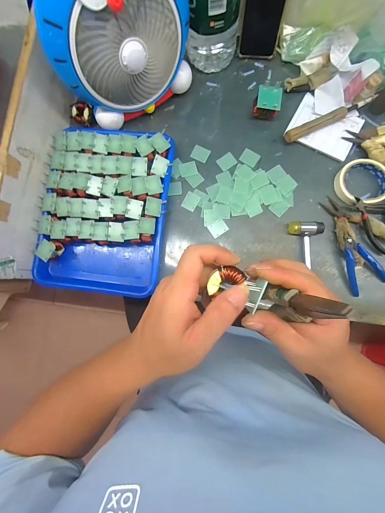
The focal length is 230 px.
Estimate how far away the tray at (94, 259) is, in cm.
45.7
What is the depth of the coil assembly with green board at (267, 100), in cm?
46.2
